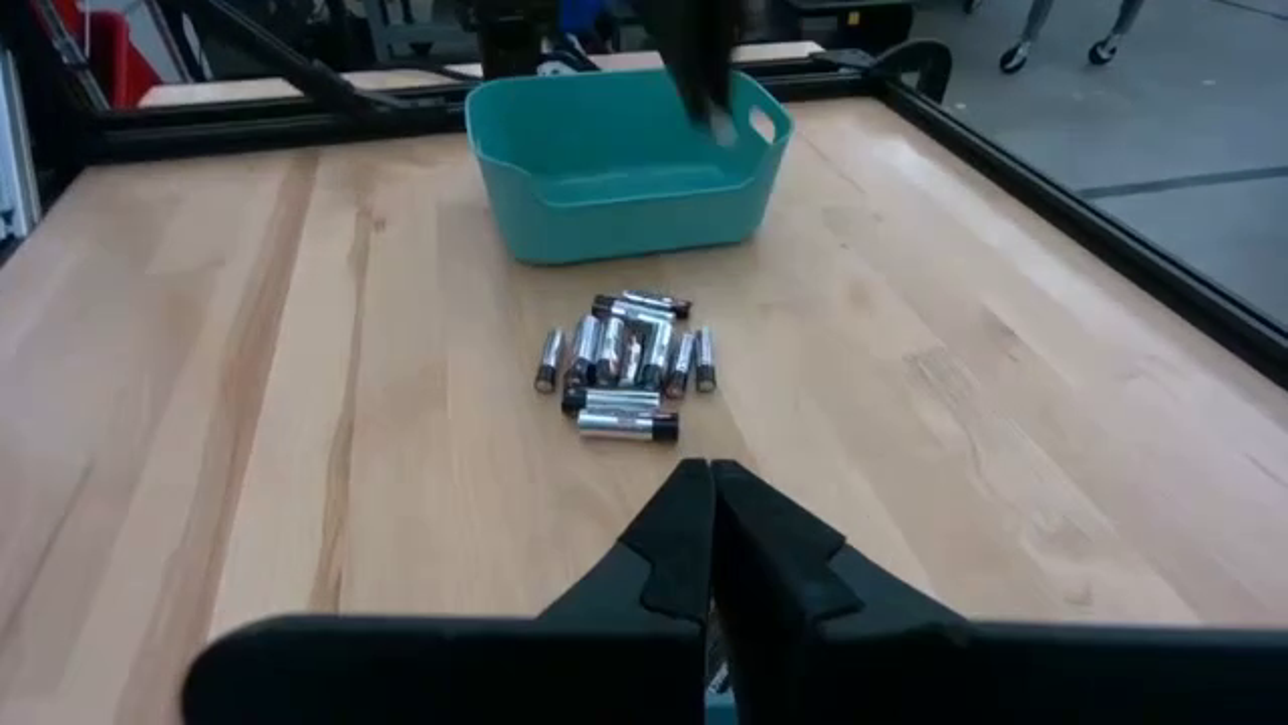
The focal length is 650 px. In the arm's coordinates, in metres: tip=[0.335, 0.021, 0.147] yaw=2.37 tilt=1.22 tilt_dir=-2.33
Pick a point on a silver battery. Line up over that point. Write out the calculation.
Silver battery: pixel (610, 355)
Going straight down, the gripper lands: below the picture
Gap right in the picture ≈ -0.038 m
Gap up in the picture ≈ 0.198 m
Picture right, in the arm's axes = (cos(yaw), sin(yaw)) = (cos(2.37), sin(2.37)) = (-0.717, 0.697)
Picture up, in the arm's axes = (-sin(yaw), cos(yaw)) = (-0.697, -0.717)
Move = gap right · picture right + gap up · picture up = -0.038 · (-0.717, 0.697) + 0.198 · (-0.697, -0.717) = (-0.111, -0.168) m
Goal = tip + move = (0.335, 0.021) + (-0.111, -0.168) = (0.224, -0.147) m
Distance to move = √((-0.111)² + (-0.168)²) = 0.201 m
Lined up before moving (within 0.02 m)? 0.201 ≥ 0.02, so no
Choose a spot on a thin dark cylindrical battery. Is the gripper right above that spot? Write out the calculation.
Thin dark cylindrical battery: pixel (552, 351)
Going straight down, the gripper lands: below the picture
Gap right in the picture ≈ -0.071 m
Gap up in the picture ≈ 0.206 m
Picture right, in the arm's axes = (cos(yaw), sin(yaw)) = (cos(2.37), sin(2.37)) = (-0.717, 0.697)
Picture up, in the arm's axes = (-sin(yaw), cos(yaw)) = (-0.697, -0.717)
Move = gap right · picture right + gap up · picture up = -0.071 · (-0.717, 0.697) + 0.206 · (-0.697, -0.717) = (-0.093, -0.197) m
Goal = tip + move = (0.335, 0.021) + (-0.093, -0.197) = (0.242, -0.176) m
Distance to move = √((-0.093)² + (-0.197)²) = 0.218 m
Lined up (within 0.02 m)? 0.218 ≥ 0.02, so no
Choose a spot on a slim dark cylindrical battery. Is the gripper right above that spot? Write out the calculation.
Slim dark cylindrical battery: pixel (600, 423)
Going straight down, the gripper lands: below the picture
Gap right in the picture ≈ -0.041 m
Gap up in the picture ≈ 0.151 m
Picture right, in the arm's axes = (cos(yaw), sin(yaw)) = (cos(2.37), sin(2.37)) = (-0.717, 0.697)
Picture up, in the arm's axes = (-sin(yaw), cos(yaw)) = (-0.697, -0.717)
Move = gap right · picture right + gap up · picture up = -0.041 · (-0.717, 0.697) + 0.151 · (-0.697, -0.717) = (-0.076, -0.137) m
Goal = tip + move = (0.335, 0.021) + (-0.076, -0.137) = (0.259, -0.116) m
Distance to move = √((-0.076)² + (-0.137)²) = 0.157 m
Lined up (within 0.02 m)? 0.157 ≥ 0.02, so no
